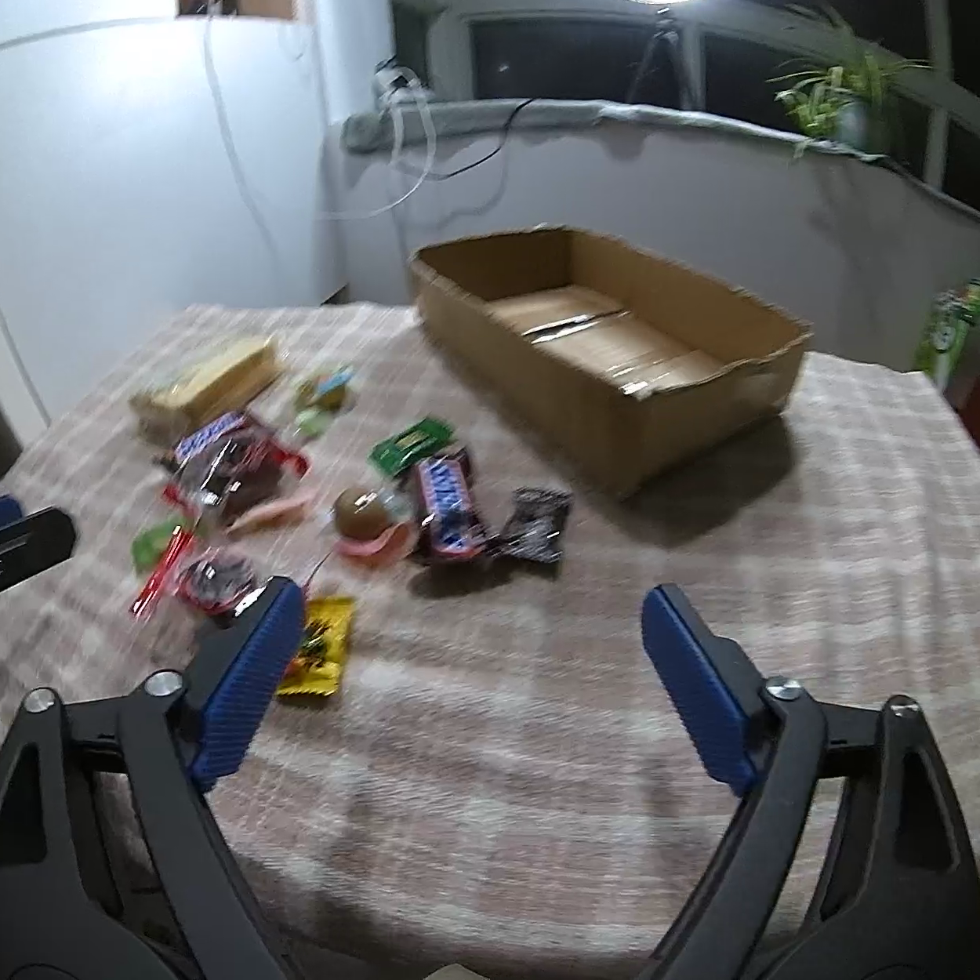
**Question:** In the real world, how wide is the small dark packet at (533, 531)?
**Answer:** 1.0 inches.

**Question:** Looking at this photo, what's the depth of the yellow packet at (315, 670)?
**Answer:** 6.1 inches.

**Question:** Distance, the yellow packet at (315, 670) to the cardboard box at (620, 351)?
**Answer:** 11.1 inches.

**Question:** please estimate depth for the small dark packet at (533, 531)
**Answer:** 8.1 inches.

